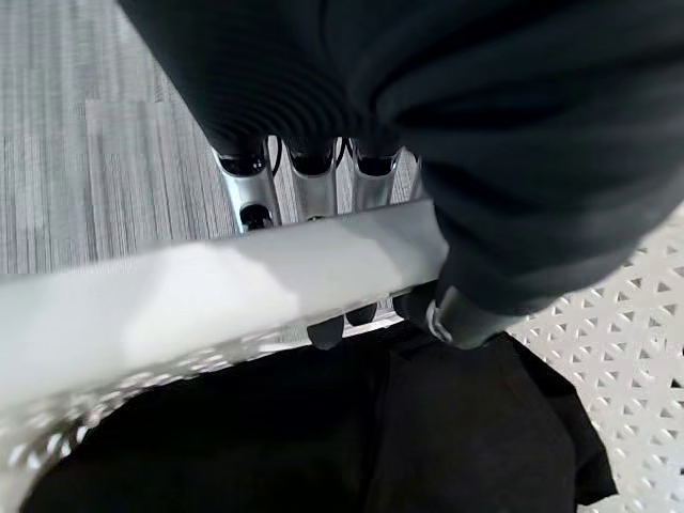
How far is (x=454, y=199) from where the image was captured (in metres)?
0.060

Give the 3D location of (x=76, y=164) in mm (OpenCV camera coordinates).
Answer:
(-418, -173, 510)

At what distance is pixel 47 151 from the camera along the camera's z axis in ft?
1.639

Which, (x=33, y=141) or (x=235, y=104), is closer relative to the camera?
(x=235, y=104)

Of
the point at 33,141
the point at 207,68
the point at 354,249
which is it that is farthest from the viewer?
the point at 33,141

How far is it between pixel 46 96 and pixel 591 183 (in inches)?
28.66

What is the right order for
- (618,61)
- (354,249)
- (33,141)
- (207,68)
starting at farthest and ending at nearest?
1. (33,141)
2. (354,249)
3. (207,68)
4. (618,61)

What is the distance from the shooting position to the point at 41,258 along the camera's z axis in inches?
18.52

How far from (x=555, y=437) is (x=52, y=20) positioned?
83.5cm

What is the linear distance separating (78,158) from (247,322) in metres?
0.621

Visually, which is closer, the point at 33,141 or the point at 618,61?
the point at 618,61

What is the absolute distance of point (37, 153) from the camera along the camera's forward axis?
495 millimetres

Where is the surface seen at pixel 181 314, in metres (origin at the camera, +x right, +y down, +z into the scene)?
(-0.034, 0.008, 0.067)

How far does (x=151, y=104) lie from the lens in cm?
55.2

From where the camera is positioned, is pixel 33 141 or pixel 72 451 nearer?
pixel 72 451

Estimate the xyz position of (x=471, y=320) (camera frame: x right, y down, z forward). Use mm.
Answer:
(32, 11, 87)

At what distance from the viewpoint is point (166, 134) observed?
1.821ft

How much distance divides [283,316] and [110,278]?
34mm

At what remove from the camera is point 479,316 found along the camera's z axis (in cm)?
8.5

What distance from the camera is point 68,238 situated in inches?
19.40

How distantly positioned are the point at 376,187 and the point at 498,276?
7.7 cm

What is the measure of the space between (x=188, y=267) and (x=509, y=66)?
2.51 inches

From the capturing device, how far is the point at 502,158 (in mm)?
48
